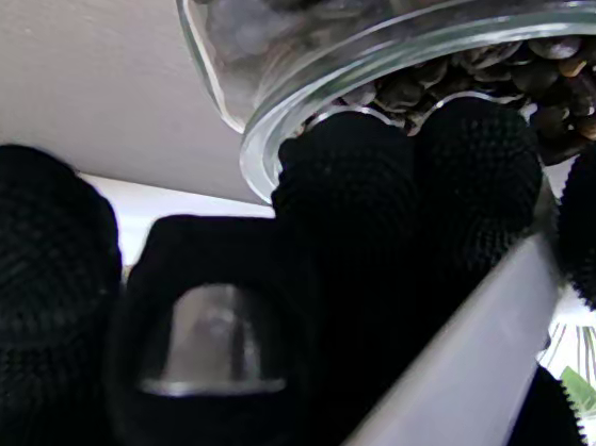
### Say which is more distant from the camera: point (203,242) or point (268,106).
Point (268,106).

### From the camera's point of view, is point (327,69) more than 3.8 cm away?
Yep.

### Next, the distance between point (81,214) and point (327,69).
4.6 cm.

### How far apart, point to point, are point (135,145) and point (301,38)?
31.0 cm.

### Distance of point (301,38) from the lens?
9.6 cm.

### Quick one: depth of point (81,214)?
6.8 cm.

### 13 cm — is point (16,182) closer than that to the camera?
Yep.

### What's the distance to point (135,145) from the camera position?
38.5 cm.

